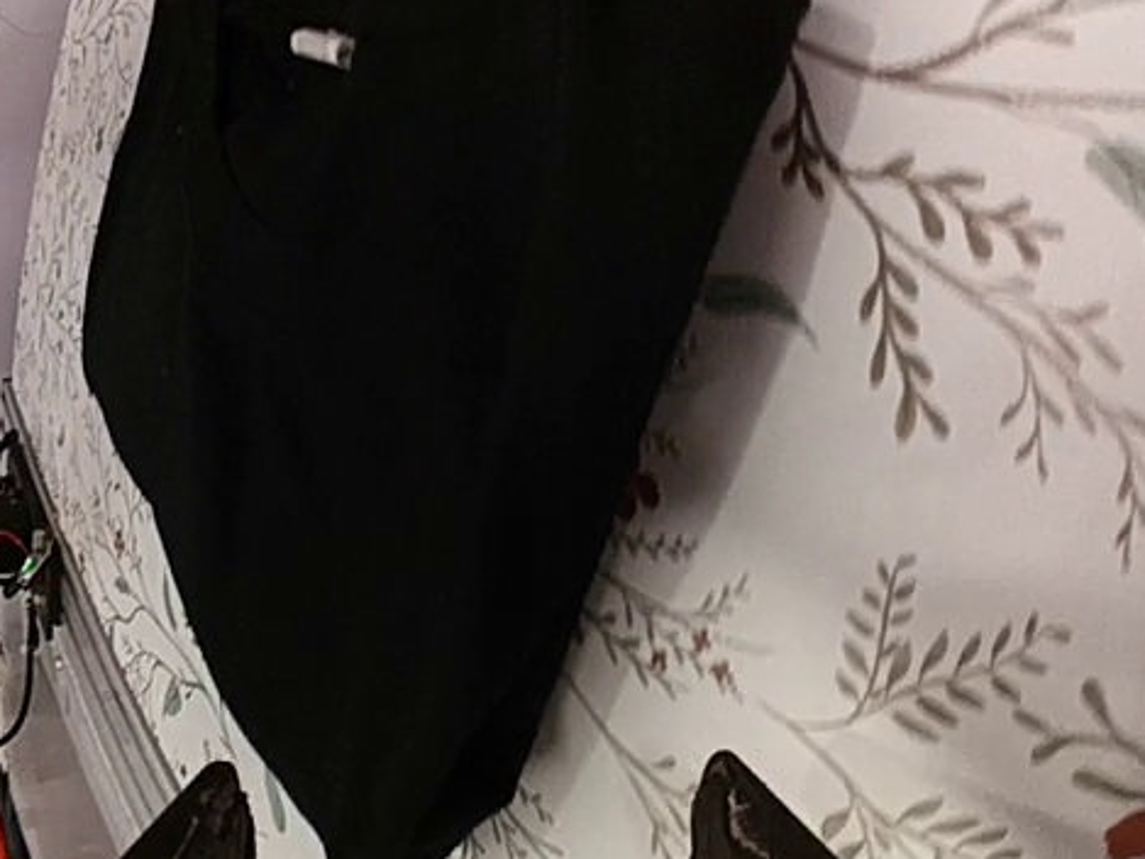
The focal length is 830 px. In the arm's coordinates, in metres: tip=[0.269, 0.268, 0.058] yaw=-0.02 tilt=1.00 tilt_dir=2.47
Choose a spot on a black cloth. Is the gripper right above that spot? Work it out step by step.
Black cloth: pixel (430, 281)
Spot straight below the gripper: (715, 704)
Offset right in the picture: about -0.052 m
Offset up in the picture: about 0.077 m
Picture right, in the arm's axes = (cos(yaw), sin(yaw)) = (cos(-0.02), sin(-0.02)) = (1.000, -0.020)
Picture up, in the arm's axes = (-sin(yaw), cos(yaw)) = (0.020, 1.000)
Move = offset right * picture right + offset up * picture up = -0.052 * (1.000, -0.020) + 0.077 * (0.020, 1.000) = (-0.050, 0.078) m
New position = tip + move = (0.269, 0.268) + (-0.050, 0.078) = (0.219, 0.346) m
Length of the move = sqrt((-0.050)^2 + 0.078^2) = 0.093 m
Lined up (within 0.02 m)? 0.093 >= 0.02, so no
